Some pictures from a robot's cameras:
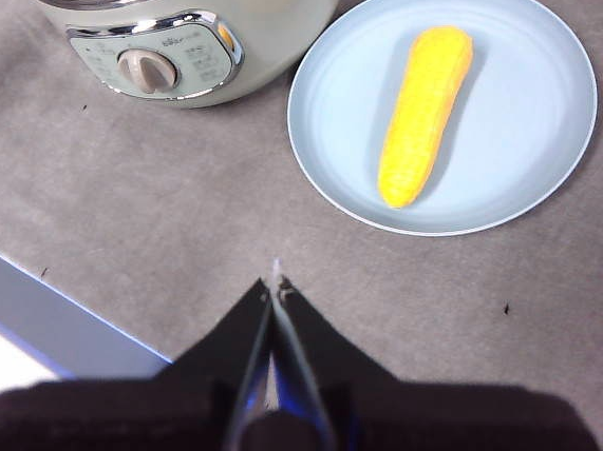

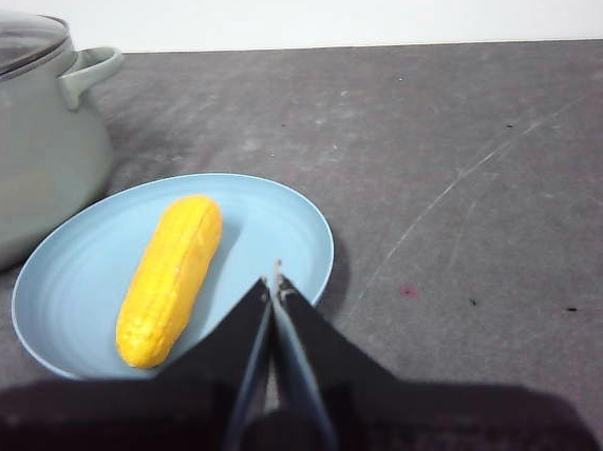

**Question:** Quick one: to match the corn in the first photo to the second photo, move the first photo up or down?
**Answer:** down

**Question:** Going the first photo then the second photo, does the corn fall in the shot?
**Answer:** yes

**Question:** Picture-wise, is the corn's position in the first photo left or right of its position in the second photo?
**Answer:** right

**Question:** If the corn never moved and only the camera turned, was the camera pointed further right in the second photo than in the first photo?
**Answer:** yes

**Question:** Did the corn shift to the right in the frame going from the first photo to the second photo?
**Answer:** no

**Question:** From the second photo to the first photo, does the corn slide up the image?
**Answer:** yes

